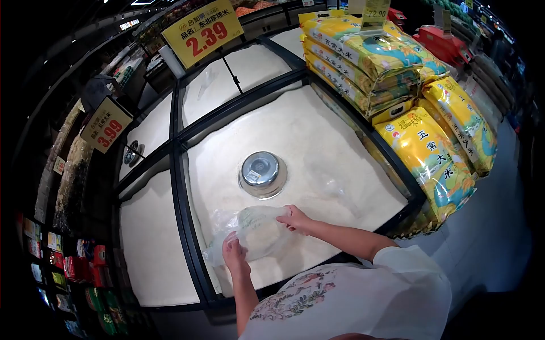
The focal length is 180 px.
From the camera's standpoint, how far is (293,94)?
850mm

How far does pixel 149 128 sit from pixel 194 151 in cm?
75.4

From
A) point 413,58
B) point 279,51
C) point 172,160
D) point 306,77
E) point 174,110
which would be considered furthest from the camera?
point 279,51

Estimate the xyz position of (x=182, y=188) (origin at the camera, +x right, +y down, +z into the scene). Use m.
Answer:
(-0.402, 0.098, 0.656)

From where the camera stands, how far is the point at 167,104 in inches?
48.04

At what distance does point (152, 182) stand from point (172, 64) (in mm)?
978

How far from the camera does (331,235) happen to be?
415 mm

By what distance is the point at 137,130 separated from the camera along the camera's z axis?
1.209 m

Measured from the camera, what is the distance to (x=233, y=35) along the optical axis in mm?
587

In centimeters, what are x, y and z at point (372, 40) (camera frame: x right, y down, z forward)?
(32.7, -43.6, 42.5)

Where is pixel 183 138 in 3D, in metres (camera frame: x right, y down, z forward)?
(-0.479, -0.135, 0.789)

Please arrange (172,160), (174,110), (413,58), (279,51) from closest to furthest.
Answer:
(413,58) < (172,160) < (174,110) < (279,51)

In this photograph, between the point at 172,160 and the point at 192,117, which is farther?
the point at 192,117

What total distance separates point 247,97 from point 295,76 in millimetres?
262

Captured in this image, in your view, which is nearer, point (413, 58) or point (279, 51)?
point (413, 58)

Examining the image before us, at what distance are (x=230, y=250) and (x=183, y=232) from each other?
11.17 inches

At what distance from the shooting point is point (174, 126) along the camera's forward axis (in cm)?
84.4

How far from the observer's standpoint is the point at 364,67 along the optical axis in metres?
0.432

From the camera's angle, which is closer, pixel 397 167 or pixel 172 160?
pixel 397 167

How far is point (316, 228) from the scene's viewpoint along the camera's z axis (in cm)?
43.9

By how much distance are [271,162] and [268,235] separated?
0.888 ft

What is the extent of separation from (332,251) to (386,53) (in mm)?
679

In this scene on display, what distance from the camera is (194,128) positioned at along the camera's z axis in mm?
799
